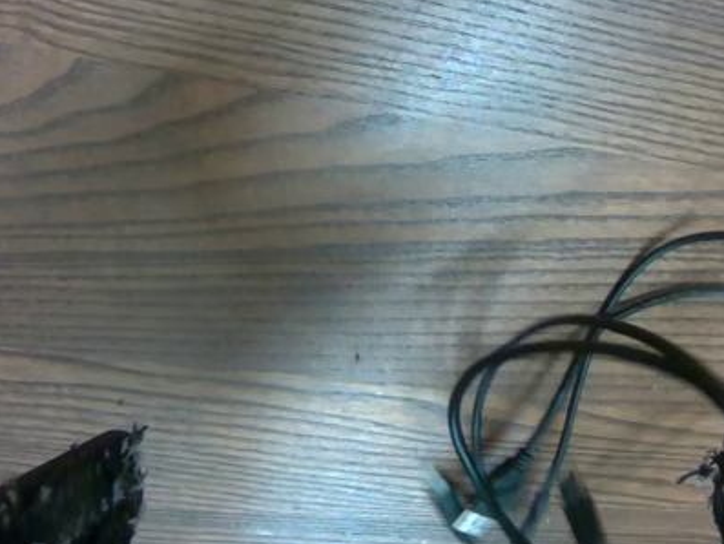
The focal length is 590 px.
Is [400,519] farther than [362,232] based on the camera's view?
Yes

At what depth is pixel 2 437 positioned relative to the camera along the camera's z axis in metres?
0.27

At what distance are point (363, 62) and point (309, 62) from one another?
21 millimetres

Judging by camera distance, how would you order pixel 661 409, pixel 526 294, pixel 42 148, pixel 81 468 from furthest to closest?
pixel 661 409 > pixel 526 294 > pixel 42 148 > pixel 81 468

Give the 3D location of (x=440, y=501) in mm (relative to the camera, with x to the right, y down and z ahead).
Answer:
(39, 113, 292)

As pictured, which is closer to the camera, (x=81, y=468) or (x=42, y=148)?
(x=81, y=468)

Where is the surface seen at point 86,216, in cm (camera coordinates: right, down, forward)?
(-10.7, -2.2, 24.7)

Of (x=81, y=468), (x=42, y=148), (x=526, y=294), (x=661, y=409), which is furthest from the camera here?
(x=661, y=409)

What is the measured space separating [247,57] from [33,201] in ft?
0.33

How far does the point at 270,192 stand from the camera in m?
0.25

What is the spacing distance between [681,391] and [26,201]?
0.992ft

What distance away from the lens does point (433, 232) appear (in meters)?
0.25

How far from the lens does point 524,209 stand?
250 millimetres

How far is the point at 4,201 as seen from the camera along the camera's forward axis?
0.24 metres

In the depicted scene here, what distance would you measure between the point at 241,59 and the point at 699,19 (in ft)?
0.62

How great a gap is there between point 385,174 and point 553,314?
0.10 metres

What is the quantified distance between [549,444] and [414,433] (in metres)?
0.07

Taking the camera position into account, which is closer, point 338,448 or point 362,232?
point 362,232

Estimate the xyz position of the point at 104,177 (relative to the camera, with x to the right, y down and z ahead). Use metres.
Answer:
(-0.099, -0.037, 0.243)

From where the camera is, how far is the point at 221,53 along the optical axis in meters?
0.23

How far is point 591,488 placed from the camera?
29.4 cm

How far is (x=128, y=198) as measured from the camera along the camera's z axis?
245 millimetres

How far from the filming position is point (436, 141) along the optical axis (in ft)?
0.79
